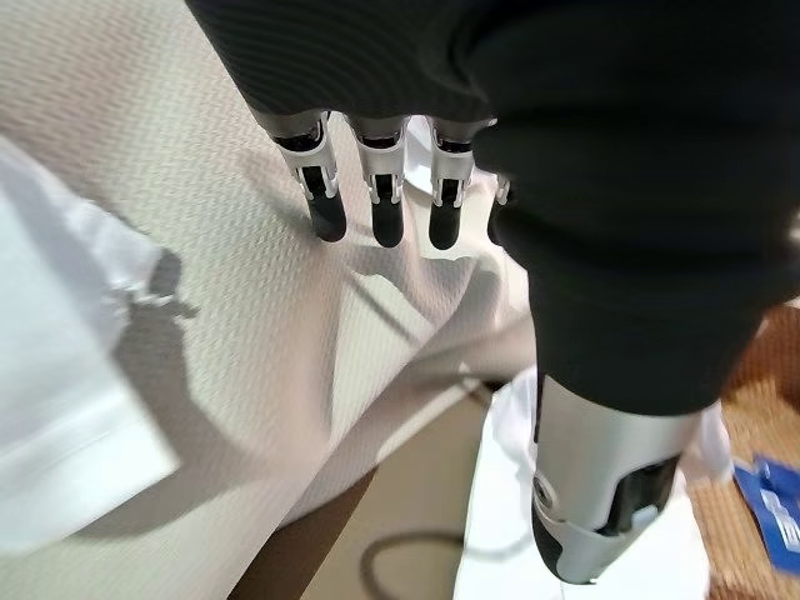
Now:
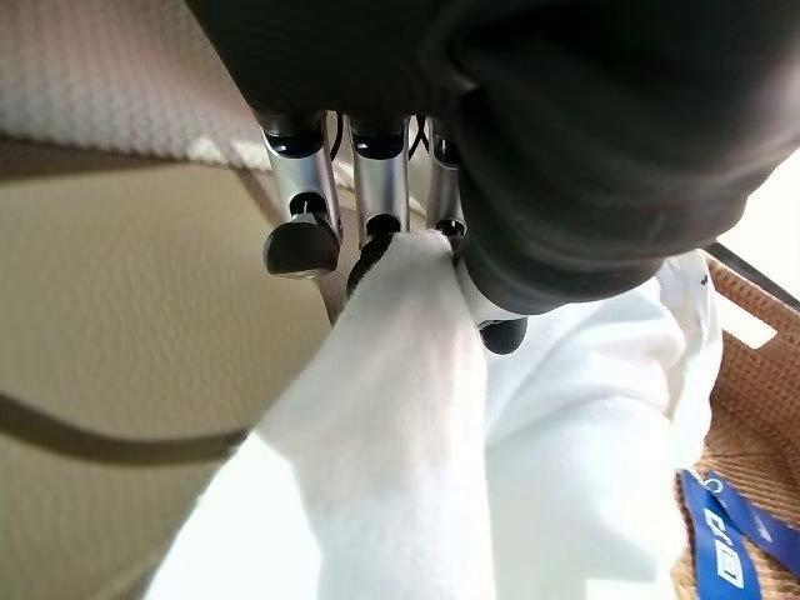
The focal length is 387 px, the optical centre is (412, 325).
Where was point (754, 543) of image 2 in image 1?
out of view
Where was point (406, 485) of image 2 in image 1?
out of view
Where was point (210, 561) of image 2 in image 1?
out of view
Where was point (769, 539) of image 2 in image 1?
out of view
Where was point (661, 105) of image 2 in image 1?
on the gripper
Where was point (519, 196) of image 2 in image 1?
on the gripper
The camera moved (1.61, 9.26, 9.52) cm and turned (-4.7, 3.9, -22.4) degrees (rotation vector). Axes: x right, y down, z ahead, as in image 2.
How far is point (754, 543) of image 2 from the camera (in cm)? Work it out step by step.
Match in image 1: out of view, so can't triangulate
Depth by eye ≈ 25.3 cm
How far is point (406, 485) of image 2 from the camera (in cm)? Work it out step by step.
Match in image 1: out of view, so can't triangulate
Depth by eye ≈ 7.7 cm
